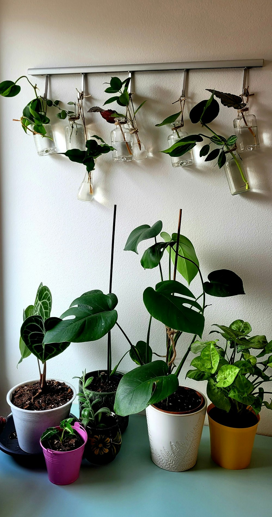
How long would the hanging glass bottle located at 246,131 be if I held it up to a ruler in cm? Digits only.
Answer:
9.6
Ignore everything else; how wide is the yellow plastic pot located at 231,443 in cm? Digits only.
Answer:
13.2
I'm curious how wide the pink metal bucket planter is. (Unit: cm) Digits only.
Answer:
9.3
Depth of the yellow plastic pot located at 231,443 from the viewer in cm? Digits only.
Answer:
110.1
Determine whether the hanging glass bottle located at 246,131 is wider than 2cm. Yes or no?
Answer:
Yes
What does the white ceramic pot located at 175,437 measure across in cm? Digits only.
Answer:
11.0
